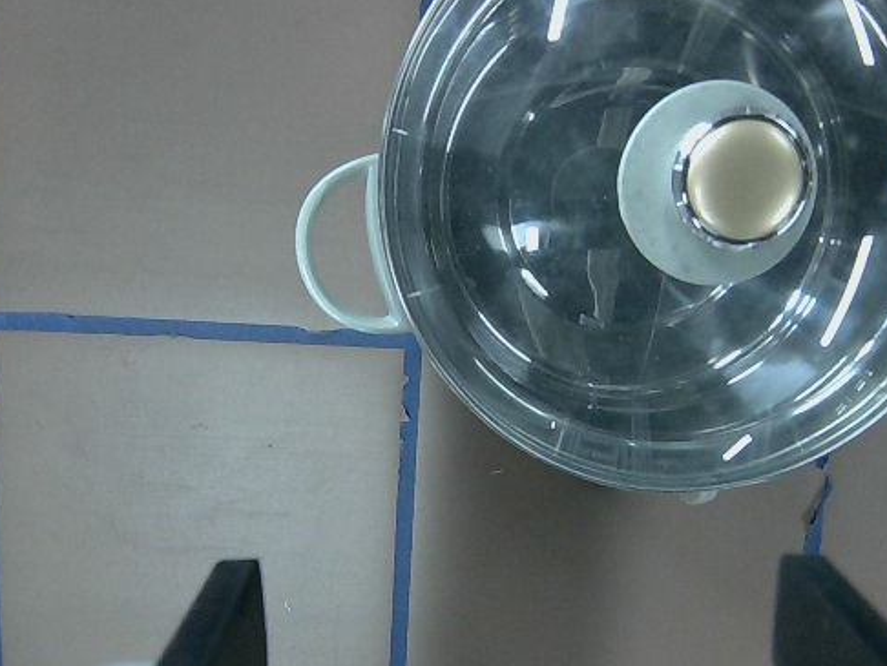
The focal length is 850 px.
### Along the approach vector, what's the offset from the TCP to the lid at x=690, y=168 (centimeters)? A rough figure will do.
13 cm from the fingertips.

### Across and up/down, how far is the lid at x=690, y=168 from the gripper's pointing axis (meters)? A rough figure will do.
Shift 0.06 m right and 0.08 m up.

